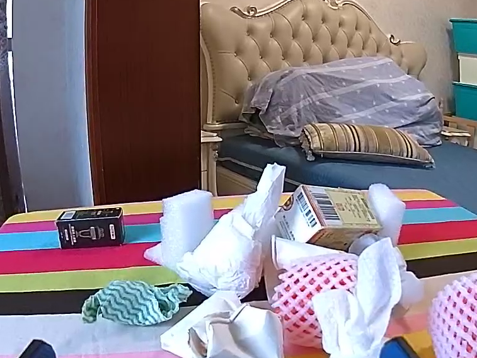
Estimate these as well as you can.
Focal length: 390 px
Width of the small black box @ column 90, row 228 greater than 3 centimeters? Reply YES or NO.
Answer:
YES.
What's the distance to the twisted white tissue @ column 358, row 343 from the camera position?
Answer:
Its depth is about 22.0 centimeters.
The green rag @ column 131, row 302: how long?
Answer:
It's 8.0 centimeters long.
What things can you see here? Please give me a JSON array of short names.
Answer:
["small black box", "green patterned cloth", "white foam pieces", "crumpled white tissues", "printed box", "pink foam netting", "bed", "striped pillow", "grey bedding", "teal and white drawers"]
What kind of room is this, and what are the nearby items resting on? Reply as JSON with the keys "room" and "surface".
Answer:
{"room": "bedroom", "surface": "a surface with colourful stripes"}
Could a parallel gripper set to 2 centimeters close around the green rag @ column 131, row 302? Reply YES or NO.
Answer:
NO.
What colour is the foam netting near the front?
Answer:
The foam netting is pink.
